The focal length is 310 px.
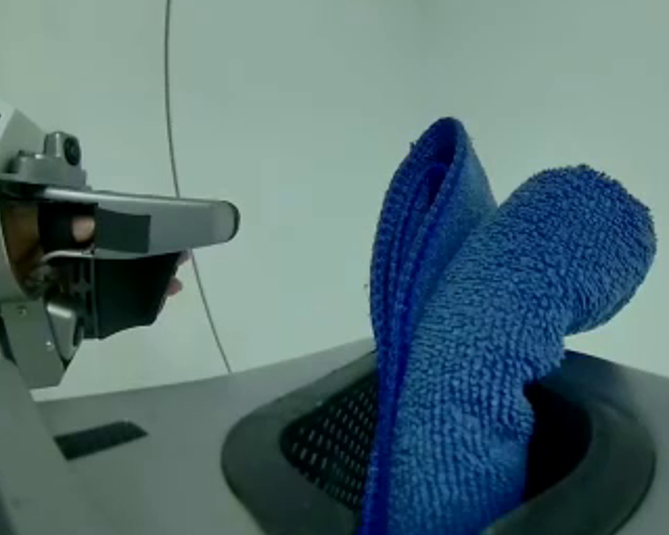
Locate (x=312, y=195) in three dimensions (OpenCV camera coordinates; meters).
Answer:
(-0.058, -0.174, 0.790)

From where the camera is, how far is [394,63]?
0.883 metres

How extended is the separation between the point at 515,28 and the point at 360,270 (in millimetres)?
879

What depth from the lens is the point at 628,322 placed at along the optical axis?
1.964 ft

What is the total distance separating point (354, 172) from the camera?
86.0cm

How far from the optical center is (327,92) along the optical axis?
0.758m

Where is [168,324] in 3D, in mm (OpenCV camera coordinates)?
(-316, 115, 627)

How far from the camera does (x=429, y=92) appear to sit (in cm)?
94.8

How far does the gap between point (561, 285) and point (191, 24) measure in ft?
2.474

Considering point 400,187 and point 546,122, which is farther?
point 546,122

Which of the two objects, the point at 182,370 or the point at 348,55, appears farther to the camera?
the point at 348,55

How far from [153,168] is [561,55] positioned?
101.2 centimetres

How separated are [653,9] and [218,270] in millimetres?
1220

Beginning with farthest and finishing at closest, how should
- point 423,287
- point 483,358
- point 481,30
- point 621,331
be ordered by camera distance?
point 481,30 → point 621,331 → point 423,287 → point 483,358

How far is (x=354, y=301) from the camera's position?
924 millimetres

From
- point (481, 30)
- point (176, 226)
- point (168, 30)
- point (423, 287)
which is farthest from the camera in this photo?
point (481, 30)

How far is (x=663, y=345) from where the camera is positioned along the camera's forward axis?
0.534 meters

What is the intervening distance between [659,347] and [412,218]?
92.6 cm

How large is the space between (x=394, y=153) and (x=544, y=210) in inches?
37.40

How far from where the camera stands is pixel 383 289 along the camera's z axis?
0.091m

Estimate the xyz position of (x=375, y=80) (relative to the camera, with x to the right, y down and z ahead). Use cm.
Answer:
(9.5, -55.8, 84.8)

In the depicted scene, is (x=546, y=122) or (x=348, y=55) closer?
(x=546, y=122)

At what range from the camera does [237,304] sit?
2.338 feet
